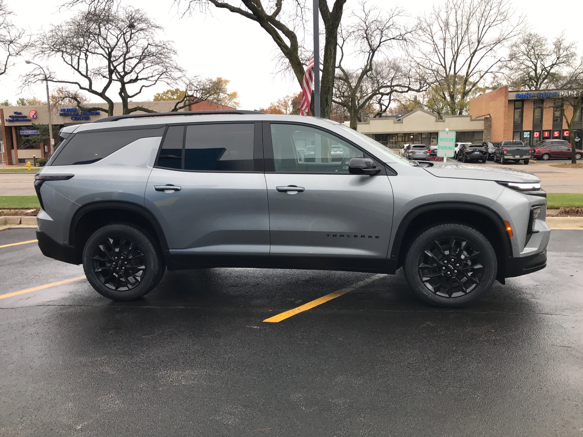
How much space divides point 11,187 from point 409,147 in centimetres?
3027

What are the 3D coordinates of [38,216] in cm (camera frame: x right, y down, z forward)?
(-279, -2, 505)

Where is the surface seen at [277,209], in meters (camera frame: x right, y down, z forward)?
(-0.14, -0.09, 4.46)

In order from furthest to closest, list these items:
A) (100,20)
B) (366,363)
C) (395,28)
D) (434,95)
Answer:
(434,95)
(395,28)
(100,20)
(366,363)

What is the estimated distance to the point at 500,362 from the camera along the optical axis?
11.2ft

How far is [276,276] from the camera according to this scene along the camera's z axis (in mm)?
5921

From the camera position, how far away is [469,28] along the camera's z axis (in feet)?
185

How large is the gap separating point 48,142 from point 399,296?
186ft

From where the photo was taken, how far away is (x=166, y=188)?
15.1 feet

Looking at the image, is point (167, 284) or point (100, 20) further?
point (100, 20)

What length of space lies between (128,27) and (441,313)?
32.1 m

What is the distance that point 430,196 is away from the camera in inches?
167

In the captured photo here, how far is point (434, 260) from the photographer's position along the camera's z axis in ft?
14.5

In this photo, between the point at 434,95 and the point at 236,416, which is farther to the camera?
the point at 434,95

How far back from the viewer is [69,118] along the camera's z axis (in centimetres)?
4934

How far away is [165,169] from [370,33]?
29.4m

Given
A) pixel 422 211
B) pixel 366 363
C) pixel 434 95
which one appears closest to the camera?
pixel 366 363

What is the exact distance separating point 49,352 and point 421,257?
11.1ft

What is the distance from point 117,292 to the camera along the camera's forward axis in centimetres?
489

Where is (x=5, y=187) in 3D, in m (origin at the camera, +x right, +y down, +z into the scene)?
(-12.44, -1.36, 19.93)

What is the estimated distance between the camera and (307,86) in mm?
11254

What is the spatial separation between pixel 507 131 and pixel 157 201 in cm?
5241

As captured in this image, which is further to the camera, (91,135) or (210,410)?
(91,135)
